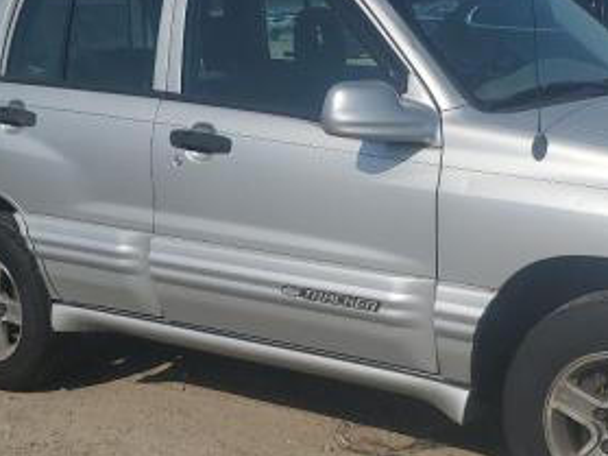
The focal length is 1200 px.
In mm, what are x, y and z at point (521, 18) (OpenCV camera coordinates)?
(834, -802, 4548)

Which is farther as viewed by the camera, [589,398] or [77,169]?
[77,169]

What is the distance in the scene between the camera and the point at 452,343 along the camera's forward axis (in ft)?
12.6

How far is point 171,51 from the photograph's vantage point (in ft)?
15.0

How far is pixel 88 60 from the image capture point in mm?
4907

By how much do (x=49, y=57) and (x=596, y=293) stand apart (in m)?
2.57

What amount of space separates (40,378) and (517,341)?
2357mm

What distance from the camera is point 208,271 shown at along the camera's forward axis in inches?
175

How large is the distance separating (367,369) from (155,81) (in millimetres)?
1381

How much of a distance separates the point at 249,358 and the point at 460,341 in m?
1.00

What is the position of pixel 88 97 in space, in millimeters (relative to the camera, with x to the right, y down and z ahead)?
(-837, -511, 4820)

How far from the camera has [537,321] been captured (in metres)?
3.83

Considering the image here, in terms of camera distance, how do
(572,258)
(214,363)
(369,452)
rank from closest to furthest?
1. (572,258)
2. (369,452)
3. (214,363)

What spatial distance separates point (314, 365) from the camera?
14.1 feet

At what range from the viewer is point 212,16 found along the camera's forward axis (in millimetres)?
4564

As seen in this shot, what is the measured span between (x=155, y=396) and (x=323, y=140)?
176 centimetres

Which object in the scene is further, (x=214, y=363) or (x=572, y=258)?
(x=214, y=363)

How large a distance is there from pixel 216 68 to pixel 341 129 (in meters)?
0.90

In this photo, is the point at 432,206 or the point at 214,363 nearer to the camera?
the point at 432,206

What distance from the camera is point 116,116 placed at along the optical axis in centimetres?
468

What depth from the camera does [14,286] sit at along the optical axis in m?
5.19

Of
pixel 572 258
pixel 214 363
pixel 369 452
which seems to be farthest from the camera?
pixel 214 363

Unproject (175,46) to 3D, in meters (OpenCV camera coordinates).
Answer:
(-0.47, -0.68, 4.57)
